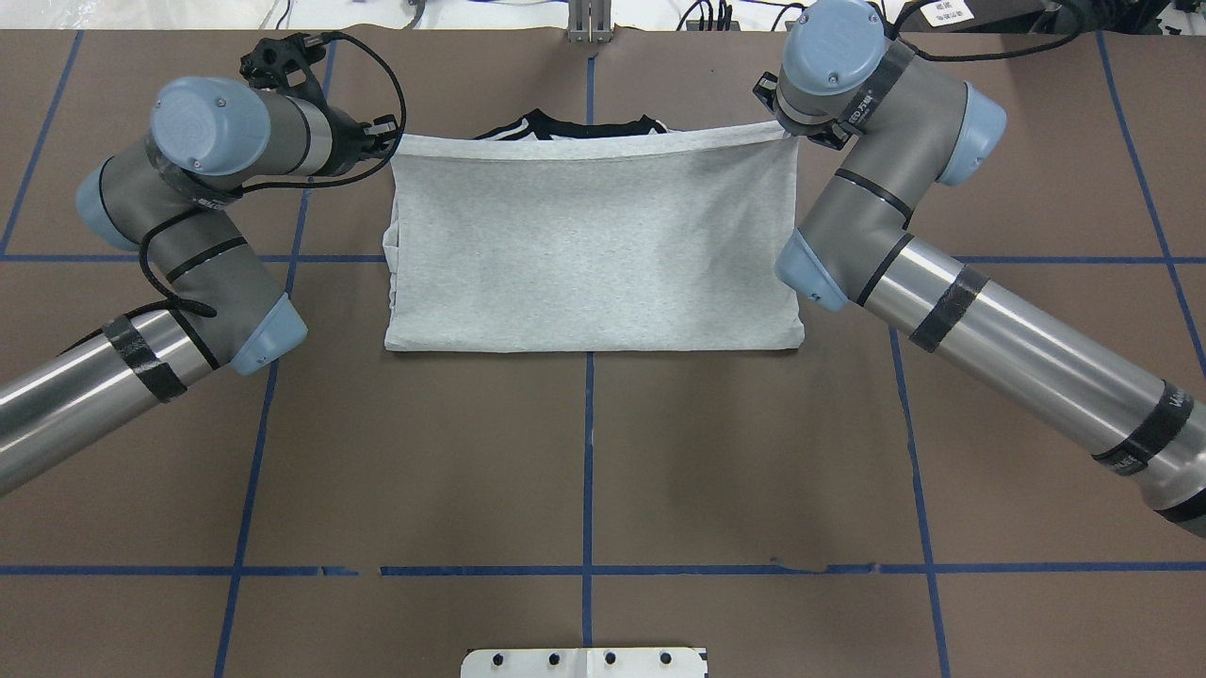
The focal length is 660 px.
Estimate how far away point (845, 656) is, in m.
0.73
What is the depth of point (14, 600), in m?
0.73
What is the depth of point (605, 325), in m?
0.85
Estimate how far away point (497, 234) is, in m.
0.90
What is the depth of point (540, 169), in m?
0.90
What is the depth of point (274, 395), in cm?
82.4
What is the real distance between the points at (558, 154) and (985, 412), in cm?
63.5
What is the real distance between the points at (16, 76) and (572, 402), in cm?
98.2
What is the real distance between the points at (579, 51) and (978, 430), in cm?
78.2
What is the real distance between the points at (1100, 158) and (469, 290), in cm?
93.7
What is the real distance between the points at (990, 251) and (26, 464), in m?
1.08
